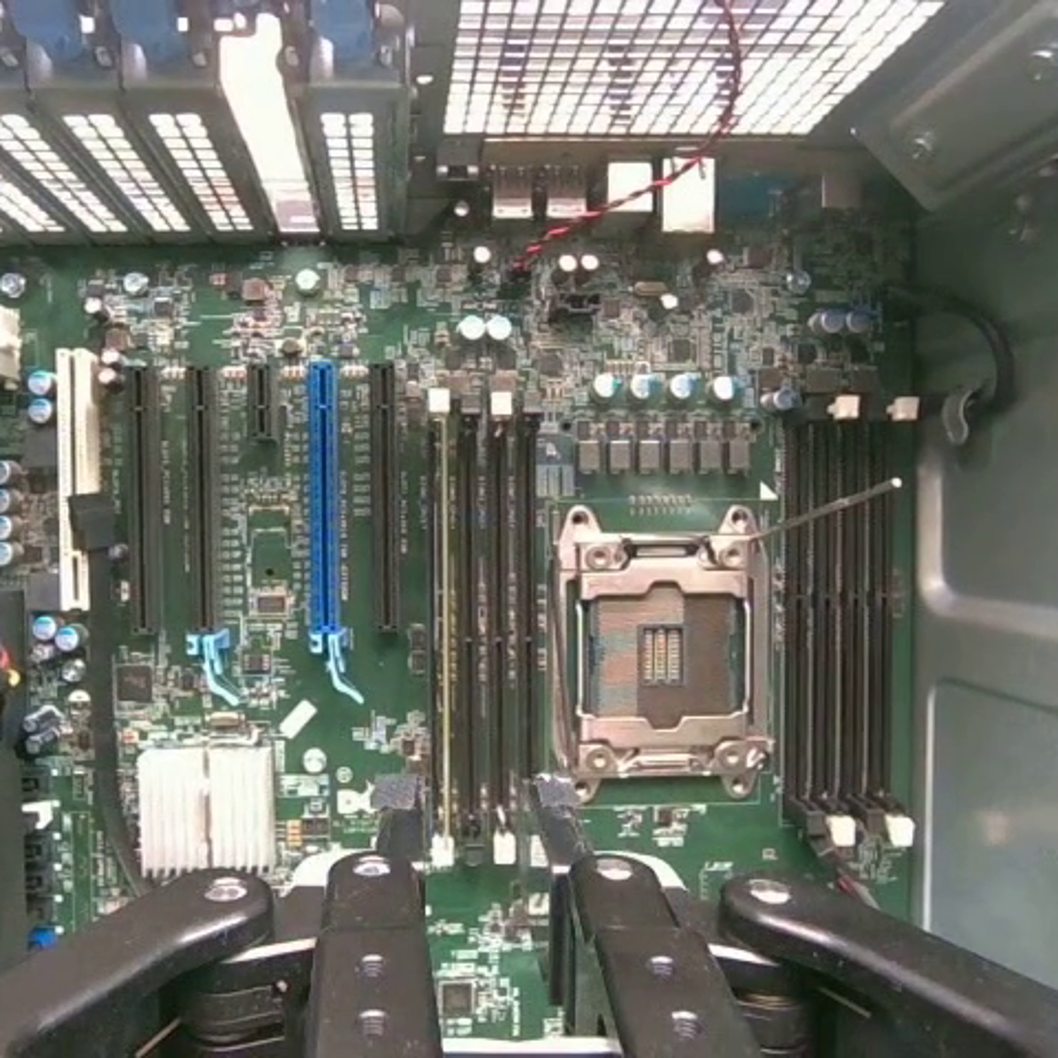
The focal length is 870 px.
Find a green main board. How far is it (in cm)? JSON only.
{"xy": [737, 325], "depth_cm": 30.4}
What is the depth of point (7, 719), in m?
0.282
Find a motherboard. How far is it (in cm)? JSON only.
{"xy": [457, 501], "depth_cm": 30.0}
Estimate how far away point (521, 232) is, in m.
0.297
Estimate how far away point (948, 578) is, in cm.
29.7
